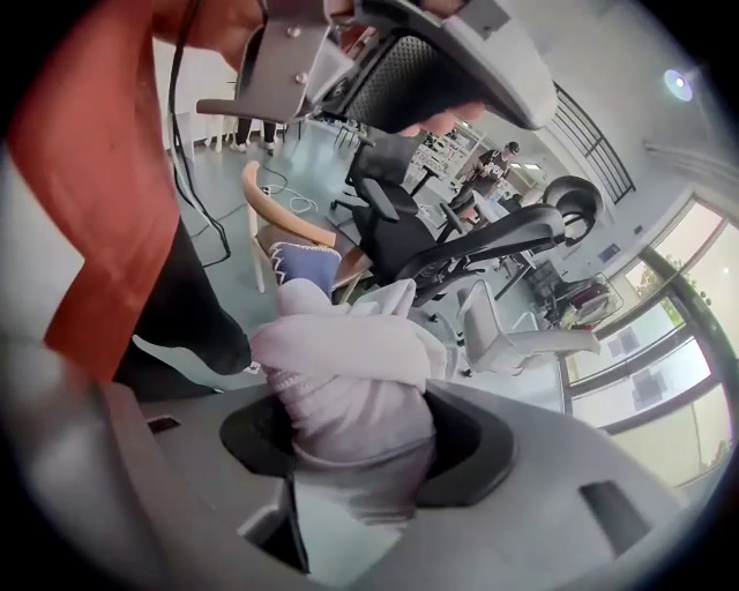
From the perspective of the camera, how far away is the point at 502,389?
1.40 meters

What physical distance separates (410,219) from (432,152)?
12.122 ft

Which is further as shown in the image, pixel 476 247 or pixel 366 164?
pixel 366 164

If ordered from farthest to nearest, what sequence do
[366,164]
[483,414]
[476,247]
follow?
[366,164]
[476,247]
[483,414]

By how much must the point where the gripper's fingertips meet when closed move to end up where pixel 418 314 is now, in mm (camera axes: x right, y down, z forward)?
(409, 119, 1291)

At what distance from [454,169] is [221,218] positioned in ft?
14.96

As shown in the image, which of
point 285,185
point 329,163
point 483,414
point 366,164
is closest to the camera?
point 483,414

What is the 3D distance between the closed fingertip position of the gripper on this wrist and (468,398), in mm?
134

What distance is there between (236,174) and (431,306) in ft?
7.95

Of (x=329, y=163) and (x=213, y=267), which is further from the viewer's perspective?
(x=329, y=163)

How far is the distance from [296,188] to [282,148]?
4.347ft

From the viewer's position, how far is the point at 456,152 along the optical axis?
10.051 feet

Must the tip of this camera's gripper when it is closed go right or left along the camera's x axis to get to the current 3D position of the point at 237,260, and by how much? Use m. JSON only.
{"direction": "left", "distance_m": 0.884}

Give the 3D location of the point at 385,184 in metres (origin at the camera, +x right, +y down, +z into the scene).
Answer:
(0.129, -0.922, 1.322)

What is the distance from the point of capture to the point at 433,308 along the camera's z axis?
149.3 cm

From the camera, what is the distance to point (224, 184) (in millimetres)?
1258

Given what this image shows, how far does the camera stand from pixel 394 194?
1.25 m

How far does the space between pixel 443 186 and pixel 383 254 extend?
4248 millimetres

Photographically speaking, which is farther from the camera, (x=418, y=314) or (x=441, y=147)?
(x=441, y=147)

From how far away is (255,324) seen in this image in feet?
2.84

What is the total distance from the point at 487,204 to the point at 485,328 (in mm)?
1453

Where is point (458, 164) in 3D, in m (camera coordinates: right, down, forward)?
(2.070, -3.004, 3.239)

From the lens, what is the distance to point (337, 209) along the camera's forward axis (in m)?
1.64

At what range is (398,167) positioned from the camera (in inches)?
51.63

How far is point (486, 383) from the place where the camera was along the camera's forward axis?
4.435 ft

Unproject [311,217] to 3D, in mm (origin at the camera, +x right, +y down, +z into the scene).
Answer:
(-266, -347, 735)

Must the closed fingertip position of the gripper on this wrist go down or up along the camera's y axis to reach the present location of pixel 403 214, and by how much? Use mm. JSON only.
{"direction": "up", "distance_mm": 599}
